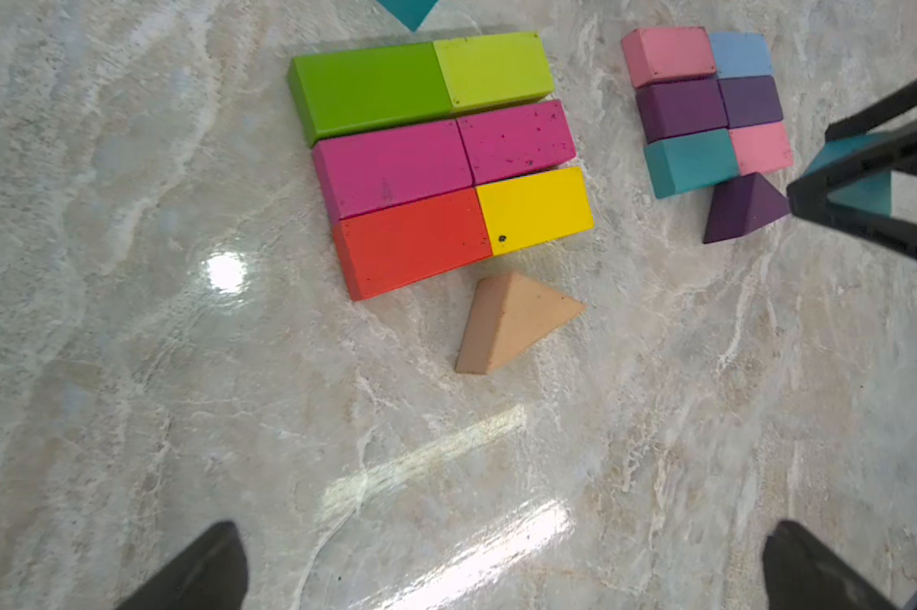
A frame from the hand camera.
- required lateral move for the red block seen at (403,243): left
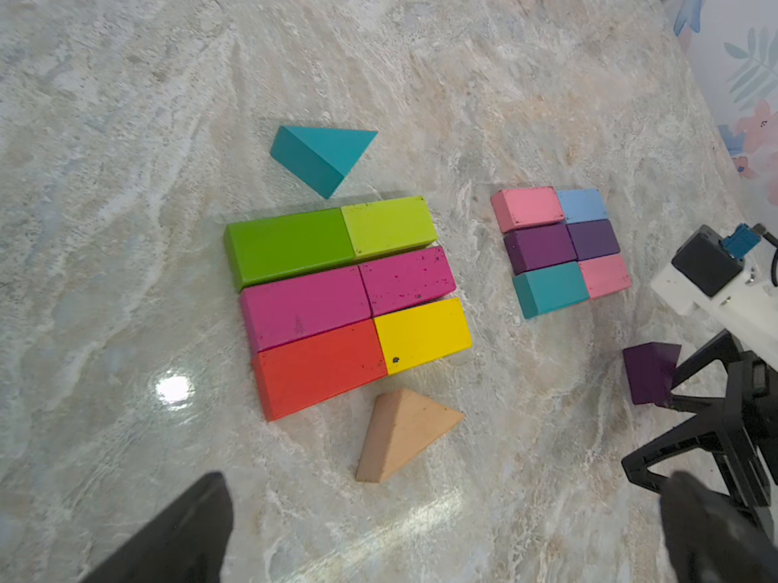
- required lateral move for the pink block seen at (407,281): left
